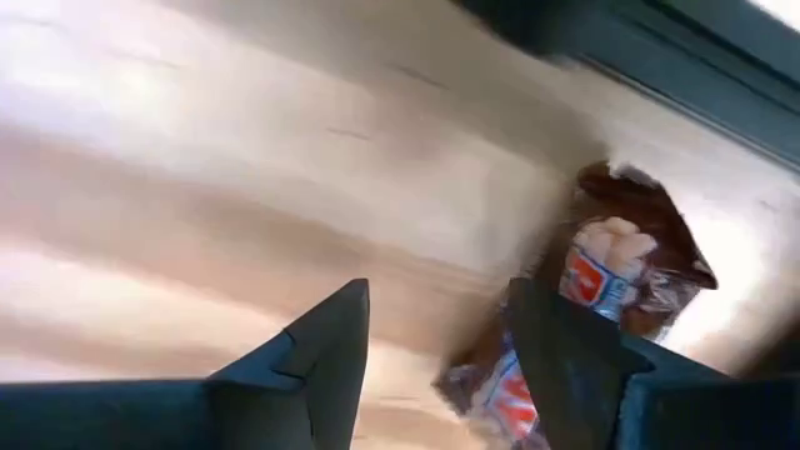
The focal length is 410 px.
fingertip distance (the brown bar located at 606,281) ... 4 centimetres
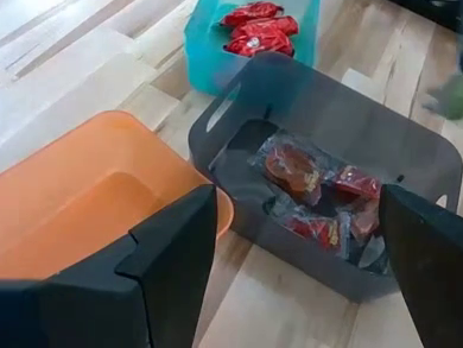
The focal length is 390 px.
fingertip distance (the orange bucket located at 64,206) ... 26 centimetres
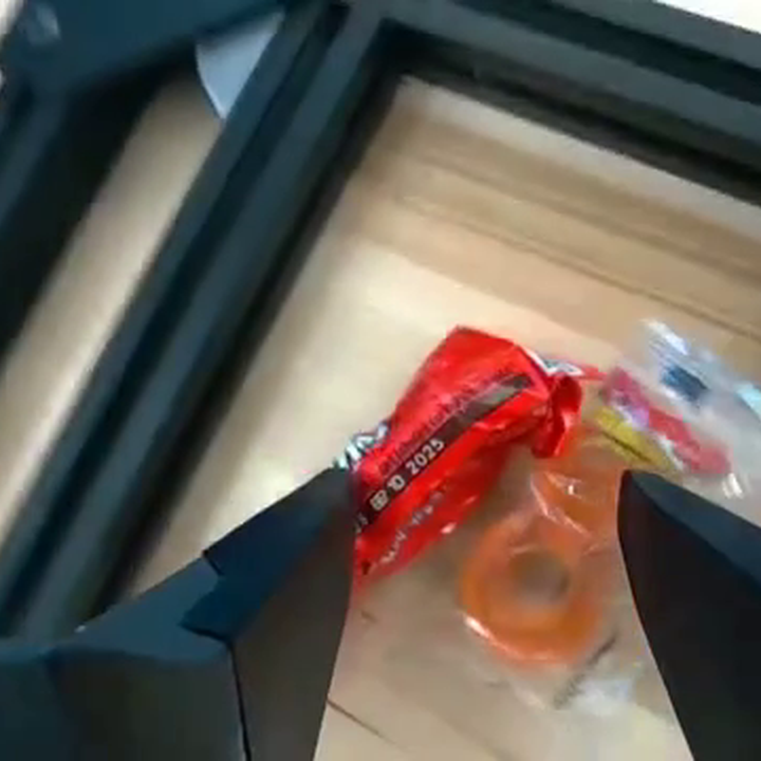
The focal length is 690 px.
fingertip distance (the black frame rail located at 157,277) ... 8 centimetres
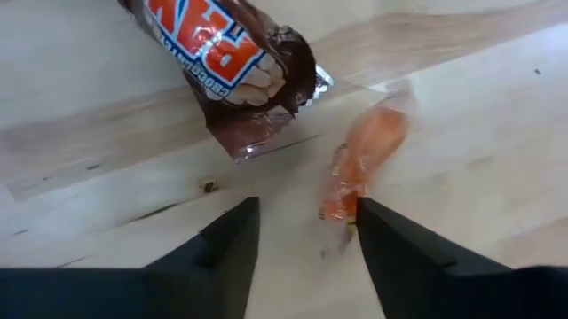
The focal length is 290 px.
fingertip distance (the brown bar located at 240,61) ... 6 centimetres
